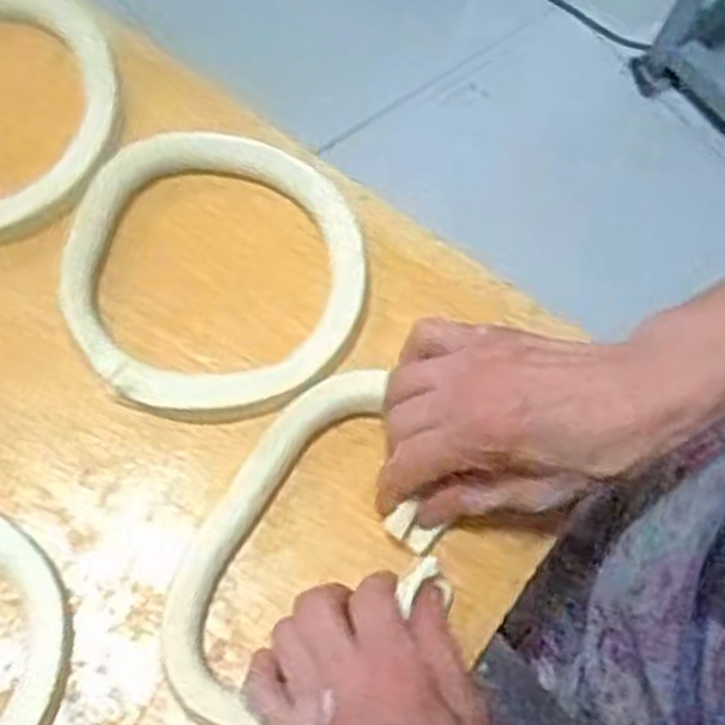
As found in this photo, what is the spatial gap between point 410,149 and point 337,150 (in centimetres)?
13.2

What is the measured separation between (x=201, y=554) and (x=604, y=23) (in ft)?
4.748

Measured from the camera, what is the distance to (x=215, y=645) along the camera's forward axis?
0.435 m

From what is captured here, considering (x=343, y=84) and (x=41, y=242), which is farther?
(x=343, y=84)

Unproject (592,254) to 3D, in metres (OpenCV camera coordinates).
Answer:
(0.417, -0.196, 1.779)

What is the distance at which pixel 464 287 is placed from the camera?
516mm

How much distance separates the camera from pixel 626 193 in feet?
5.629

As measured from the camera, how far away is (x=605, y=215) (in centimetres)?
174.2

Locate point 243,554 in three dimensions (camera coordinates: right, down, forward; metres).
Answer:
(-0.057, 0.092, 0.454)

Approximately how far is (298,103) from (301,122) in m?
0.034

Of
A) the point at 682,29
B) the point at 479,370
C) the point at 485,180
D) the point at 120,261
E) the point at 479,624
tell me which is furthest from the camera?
the point at 485,180

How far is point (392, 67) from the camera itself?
1710mm

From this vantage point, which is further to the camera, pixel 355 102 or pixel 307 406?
pixel 355 102

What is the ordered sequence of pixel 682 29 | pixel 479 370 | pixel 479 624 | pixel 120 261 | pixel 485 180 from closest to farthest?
pixel 479 370 < pixel 479 624 < pixel 120 261 < pixel 682 29 < pixel 485 180

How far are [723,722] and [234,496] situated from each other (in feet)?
0.761

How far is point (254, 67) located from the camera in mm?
1729

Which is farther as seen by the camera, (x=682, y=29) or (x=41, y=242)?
(x=682, y=29)

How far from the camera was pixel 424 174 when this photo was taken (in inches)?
69.84

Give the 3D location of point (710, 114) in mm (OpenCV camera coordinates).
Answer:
(569, -407, 1625)

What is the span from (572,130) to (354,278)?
1.294m

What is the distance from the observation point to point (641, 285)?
1.801 meters

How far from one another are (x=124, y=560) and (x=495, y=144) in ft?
4.653

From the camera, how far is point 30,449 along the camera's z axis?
0.461 m
